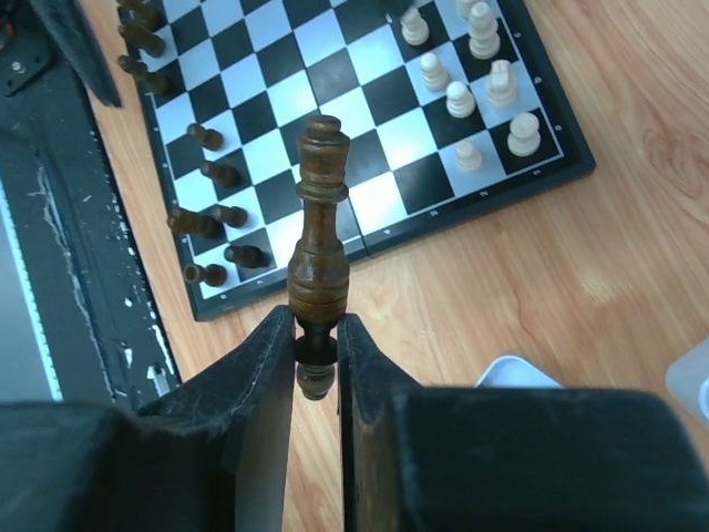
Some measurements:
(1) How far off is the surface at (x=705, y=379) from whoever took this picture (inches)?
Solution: 8.6
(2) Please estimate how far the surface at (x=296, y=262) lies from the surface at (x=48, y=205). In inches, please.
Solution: 15.6
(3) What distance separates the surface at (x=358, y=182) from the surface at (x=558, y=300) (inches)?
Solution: 5.7
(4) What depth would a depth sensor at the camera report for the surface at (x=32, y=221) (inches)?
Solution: 16.8
